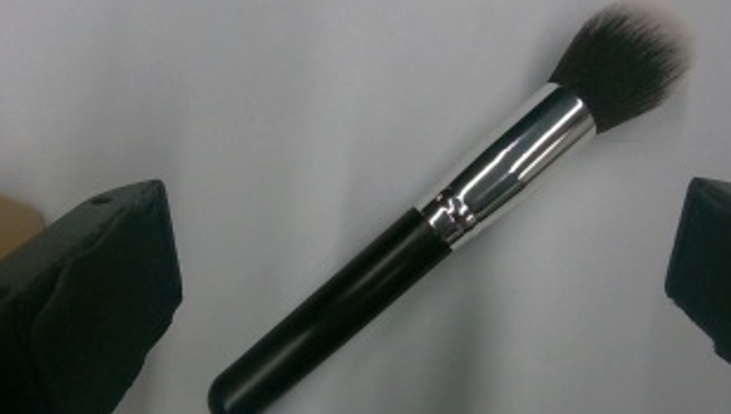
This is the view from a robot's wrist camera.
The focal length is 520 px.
Q: How far off is the makeup brush seen at 441,218 from whoever took this picture? Roughly is fine.
A: That's 14 centimeters.
Q: What's the distance to pixel 46,41 from the camera position? Roughly is fine.
A: Approximately 16 centimeters.
Q: How far does the camera sit from pixel 578,396? Roughly is fine.
A: 15 centimeters from the camera.
Q: Work out how far pixel 251,308 is from the camera's viewpoint. Roughly is fine.
A: Maybe 15 centimeters.
